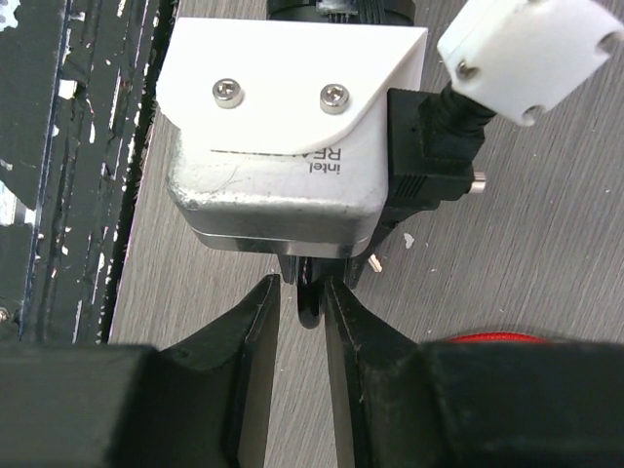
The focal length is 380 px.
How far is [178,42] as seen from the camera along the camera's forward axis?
0.250 ft

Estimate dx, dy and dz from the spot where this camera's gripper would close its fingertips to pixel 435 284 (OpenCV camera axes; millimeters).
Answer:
(92, 14, 117)

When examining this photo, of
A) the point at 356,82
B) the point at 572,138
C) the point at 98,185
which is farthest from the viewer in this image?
the point at 98,185

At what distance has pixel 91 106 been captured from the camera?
26.3 cm

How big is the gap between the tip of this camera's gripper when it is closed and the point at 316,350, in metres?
0.15

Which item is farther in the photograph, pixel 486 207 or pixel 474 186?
pixel 486 207

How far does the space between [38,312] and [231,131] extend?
11.94 inches

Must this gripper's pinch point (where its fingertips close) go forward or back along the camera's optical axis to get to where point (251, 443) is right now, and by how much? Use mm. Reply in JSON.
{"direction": "back", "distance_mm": 68}

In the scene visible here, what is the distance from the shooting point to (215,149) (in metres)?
0.07

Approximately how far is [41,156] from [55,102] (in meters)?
0.04

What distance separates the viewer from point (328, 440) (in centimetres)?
29.2

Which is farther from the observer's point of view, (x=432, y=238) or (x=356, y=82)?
(x=432, y=238)

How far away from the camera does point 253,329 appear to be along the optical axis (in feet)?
0.30

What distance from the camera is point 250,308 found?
10.6 centimetres

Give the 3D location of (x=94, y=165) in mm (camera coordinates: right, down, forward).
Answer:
(-151, -52, 270)

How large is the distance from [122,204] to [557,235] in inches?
11.91

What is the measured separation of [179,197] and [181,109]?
0.02 m

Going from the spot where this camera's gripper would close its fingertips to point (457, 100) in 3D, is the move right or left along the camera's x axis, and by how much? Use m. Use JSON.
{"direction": "right", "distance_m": 0.028}

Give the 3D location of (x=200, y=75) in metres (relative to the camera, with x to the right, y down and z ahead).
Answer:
(-0.020, -0.031, 0.073)

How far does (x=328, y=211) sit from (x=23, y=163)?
29.2cm

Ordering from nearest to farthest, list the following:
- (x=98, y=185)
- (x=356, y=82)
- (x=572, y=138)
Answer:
(x=356, y=82) < (x=572, y=138) < (x=98, y=185)

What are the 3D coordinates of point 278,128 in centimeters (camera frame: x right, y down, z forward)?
(-0.5, -2.0, 6.9)

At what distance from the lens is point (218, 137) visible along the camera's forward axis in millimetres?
70

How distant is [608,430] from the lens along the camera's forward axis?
0.100 feet

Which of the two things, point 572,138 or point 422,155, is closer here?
point 422,155

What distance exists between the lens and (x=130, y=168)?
269mm

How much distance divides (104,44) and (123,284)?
0.17 meters
